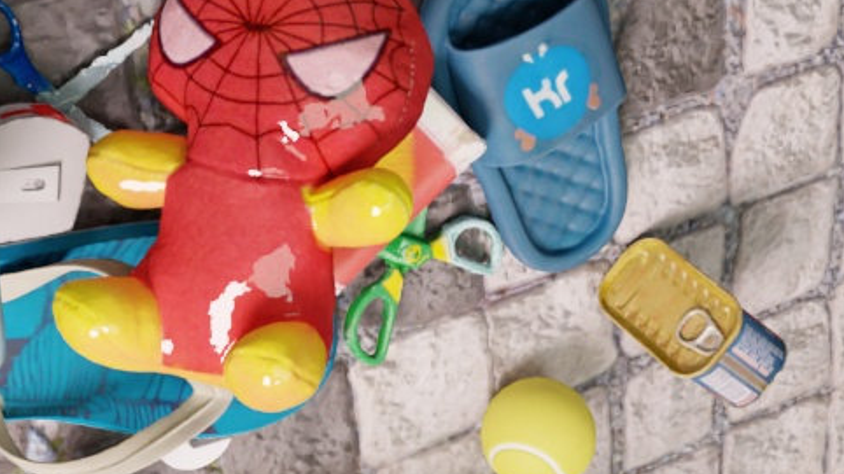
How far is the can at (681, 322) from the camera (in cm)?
90.6
